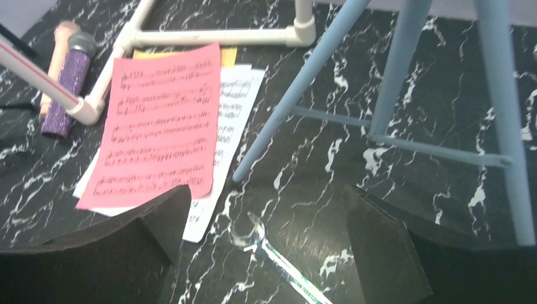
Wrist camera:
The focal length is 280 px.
[INFO] the silver wrench near <254, 243> side relative to gripper (left/right): left
[INFO] the leg near <325, 45> side-to-side offset: right: 4.4cm
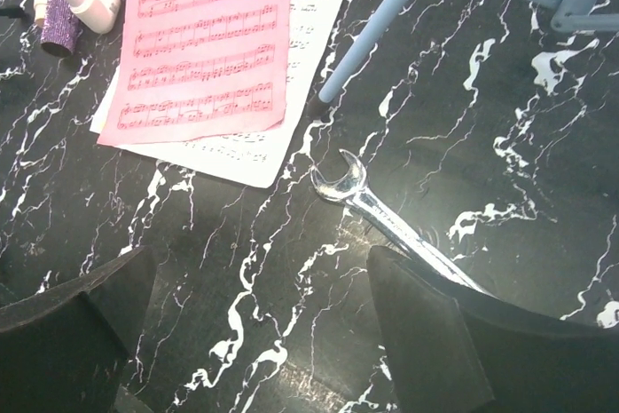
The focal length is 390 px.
[INFO] the pink sheet near <200, 88> side relative to gripper (left/right): left
[INFO] the leg near <371, 35> side-to-side offset: right: 7.9cm
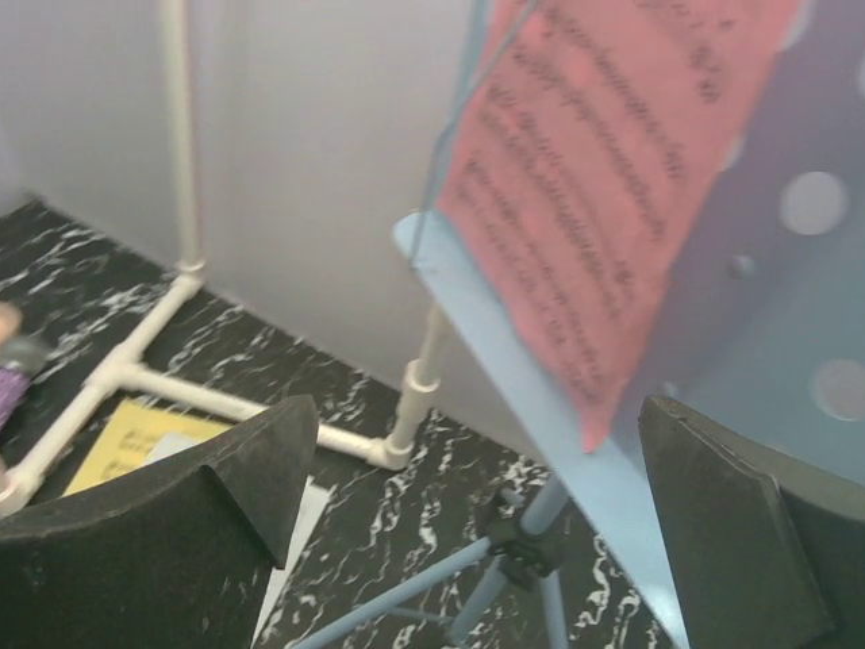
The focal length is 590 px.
[INFO] the pink sheet near <608, 108> side relative to gripper (left/right): right
